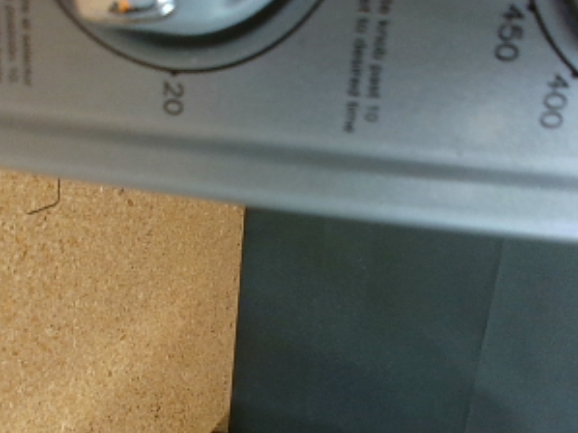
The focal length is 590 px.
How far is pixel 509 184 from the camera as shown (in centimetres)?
7.4

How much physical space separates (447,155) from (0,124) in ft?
0.20

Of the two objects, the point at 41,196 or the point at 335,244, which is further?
the point at 335,244

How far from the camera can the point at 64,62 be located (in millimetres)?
79

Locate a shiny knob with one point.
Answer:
(128, 2)

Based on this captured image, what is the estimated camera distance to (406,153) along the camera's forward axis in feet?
0.24

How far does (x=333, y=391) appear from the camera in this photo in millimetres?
484

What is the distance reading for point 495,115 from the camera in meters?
0.07

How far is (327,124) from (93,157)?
3.3 centimetres

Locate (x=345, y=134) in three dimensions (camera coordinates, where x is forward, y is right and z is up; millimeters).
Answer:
(75, 7, 10)

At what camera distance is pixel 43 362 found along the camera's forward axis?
0.820 ft

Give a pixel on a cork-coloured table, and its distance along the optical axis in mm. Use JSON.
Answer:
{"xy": [89, 319], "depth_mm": 279}

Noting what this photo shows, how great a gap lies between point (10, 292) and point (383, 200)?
0.19 meters

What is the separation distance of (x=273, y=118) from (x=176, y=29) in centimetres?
1.6

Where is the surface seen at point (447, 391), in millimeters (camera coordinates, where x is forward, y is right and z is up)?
(453, 121, -134)

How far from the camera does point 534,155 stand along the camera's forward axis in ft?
0.24

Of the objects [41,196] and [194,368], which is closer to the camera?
[41,196]

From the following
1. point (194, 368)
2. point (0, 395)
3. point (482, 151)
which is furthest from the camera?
point (194, 368)

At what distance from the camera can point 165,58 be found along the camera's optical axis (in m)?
0.08
